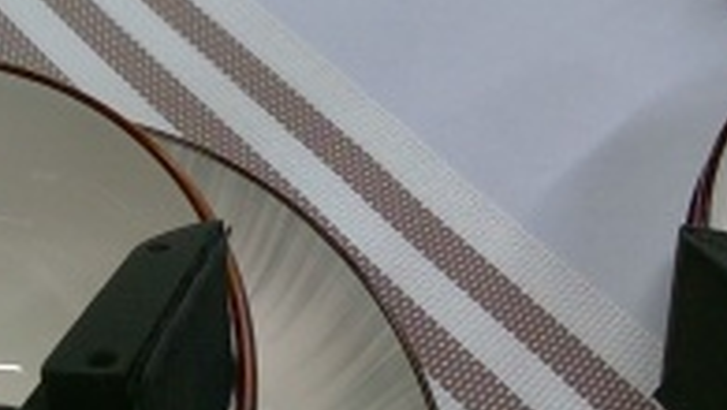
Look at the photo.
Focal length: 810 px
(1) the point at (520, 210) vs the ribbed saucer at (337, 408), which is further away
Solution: The point at (520, 210) sits farther back.
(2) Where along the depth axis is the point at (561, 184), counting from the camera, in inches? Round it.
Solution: That's 9 inches.
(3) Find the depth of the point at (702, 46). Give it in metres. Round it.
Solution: Estimated at 0.26 metres.
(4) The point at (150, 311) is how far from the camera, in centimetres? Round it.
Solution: 8 centimetres from the camera.
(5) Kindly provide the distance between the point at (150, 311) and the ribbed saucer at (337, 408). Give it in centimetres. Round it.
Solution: Looks like 9 centimetres.
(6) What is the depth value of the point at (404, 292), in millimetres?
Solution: Approximately 198 millimetres.
